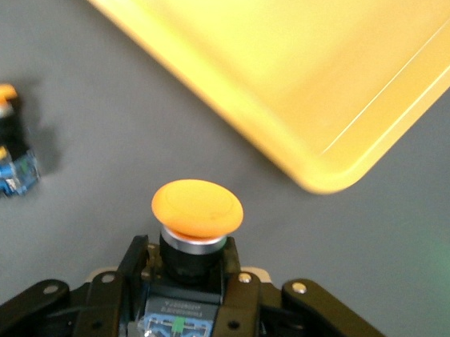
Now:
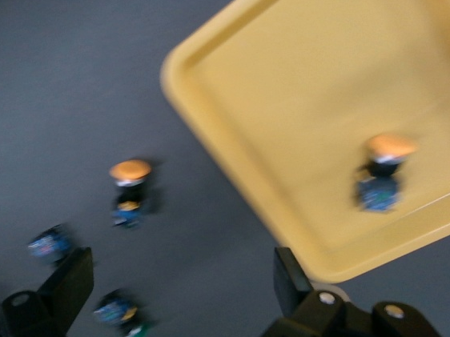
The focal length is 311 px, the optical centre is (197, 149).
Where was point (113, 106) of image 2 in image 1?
out of view
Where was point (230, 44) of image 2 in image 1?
out of view
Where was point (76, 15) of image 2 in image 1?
out of view
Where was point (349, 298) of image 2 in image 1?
[362, 220]
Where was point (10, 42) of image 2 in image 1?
out of view
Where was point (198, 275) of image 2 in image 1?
hidden
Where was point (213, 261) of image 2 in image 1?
hidden
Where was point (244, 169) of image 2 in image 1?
[165, 36]
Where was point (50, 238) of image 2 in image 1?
out of view
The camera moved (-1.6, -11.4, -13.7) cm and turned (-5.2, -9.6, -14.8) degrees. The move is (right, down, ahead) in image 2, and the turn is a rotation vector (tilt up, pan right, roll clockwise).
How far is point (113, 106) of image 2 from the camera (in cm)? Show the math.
In image 1: out of view, so can't triangulate
Depth ≈ 35.9 cm
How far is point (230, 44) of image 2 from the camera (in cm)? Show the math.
In image 1: out of view, so can't triangulate
Depth ≈ 31.8 cm
